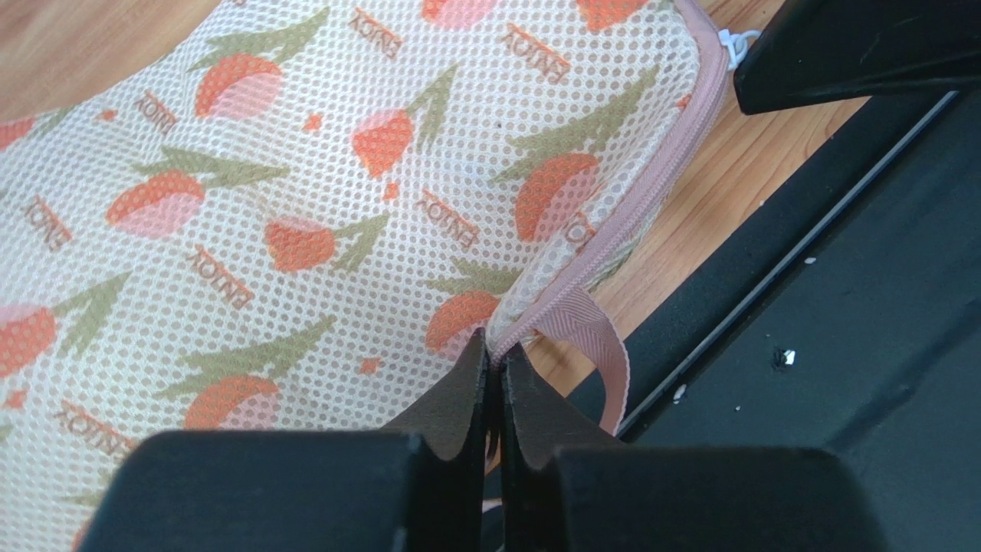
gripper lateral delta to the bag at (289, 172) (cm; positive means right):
-6.7
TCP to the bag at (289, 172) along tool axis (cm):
4.8
